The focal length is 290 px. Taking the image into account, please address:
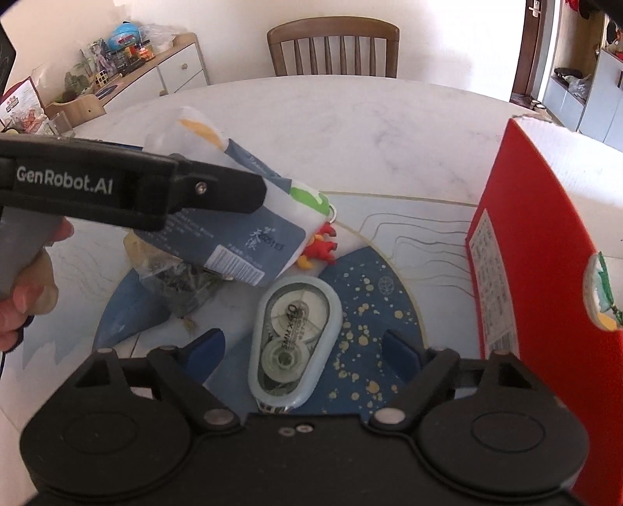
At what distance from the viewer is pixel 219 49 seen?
0.751m

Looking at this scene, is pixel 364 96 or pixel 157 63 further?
pixel 157 63

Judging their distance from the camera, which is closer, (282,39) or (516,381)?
(516,381)

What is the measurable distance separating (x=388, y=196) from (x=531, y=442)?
0.672ft

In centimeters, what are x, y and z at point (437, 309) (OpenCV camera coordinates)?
(7.6, 2.6, 16.7)

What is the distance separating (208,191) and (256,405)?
0.355 ft

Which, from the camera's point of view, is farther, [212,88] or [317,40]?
[317,40]

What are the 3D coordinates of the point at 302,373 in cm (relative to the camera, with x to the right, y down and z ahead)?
(-0.6, 5.4, 13.9)

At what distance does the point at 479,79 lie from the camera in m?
0.762

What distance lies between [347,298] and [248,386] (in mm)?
77

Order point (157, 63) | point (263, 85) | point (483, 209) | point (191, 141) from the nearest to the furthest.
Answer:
point (191, 141), point (483, 209), point (263, 85), point (157, 63)

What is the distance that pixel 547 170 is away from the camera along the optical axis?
0.283ft

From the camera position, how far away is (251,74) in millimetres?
847

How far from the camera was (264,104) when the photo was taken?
1.046 ft

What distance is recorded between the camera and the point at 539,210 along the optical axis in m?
0.096

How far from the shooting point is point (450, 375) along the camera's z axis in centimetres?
7.6

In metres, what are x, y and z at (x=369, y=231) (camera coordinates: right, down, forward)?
(0.038, -0.025, 0.202)

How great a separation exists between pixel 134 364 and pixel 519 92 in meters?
2.875

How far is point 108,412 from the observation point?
0.047 meters

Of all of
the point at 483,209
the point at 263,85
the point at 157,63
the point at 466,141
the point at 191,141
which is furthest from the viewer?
the point at 157,63

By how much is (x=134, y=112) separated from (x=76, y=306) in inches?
14.60

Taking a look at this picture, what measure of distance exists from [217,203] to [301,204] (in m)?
0.049

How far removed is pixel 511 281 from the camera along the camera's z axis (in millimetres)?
120
